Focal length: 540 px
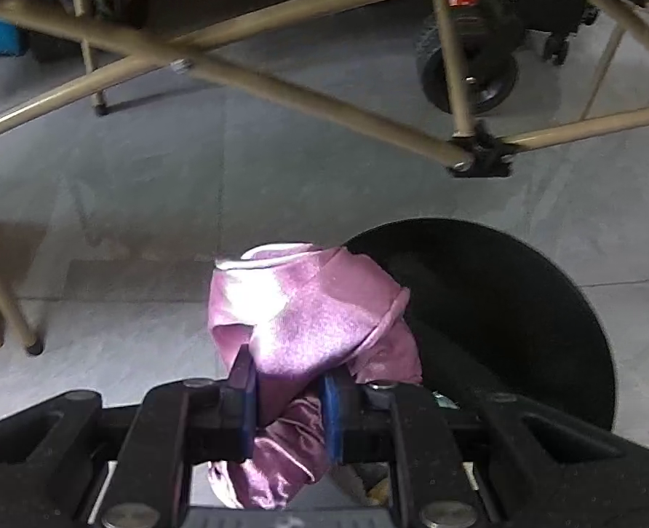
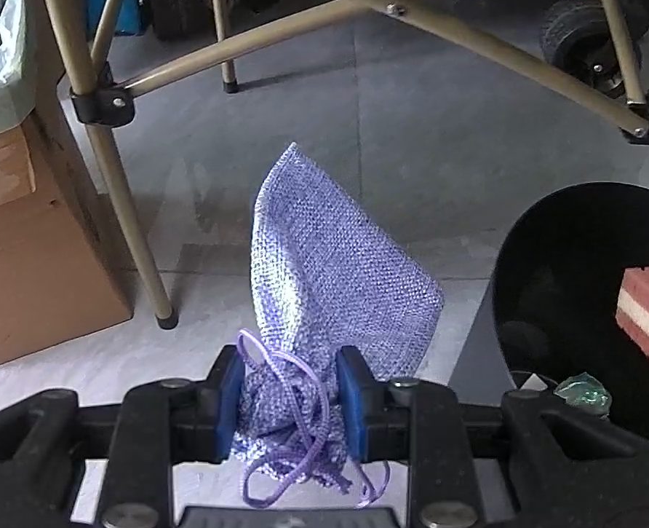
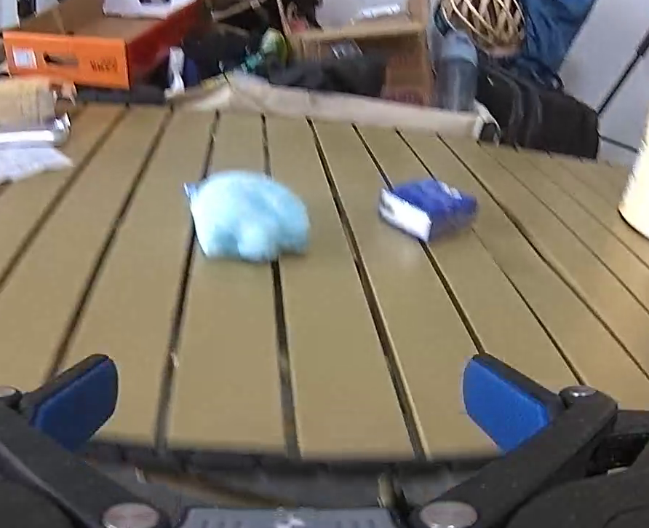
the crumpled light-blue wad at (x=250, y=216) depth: 36.5 cm
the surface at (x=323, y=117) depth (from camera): 73.5 cm
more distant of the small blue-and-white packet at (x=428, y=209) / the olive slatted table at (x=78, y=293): The small blue-and-white packet
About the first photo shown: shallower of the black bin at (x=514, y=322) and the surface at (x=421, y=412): The surface at (x=421, y=412)
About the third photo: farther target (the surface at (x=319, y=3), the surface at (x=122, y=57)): The surface at (x=319, y=3)
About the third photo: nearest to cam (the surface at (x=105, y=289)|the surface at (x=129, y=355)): The surface at (x=129, y=355)
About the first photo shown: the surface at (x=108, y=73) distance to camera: 29.3 cm
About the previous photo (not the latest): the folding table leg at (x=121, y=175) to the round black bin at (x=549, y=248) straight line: 33.6 cm
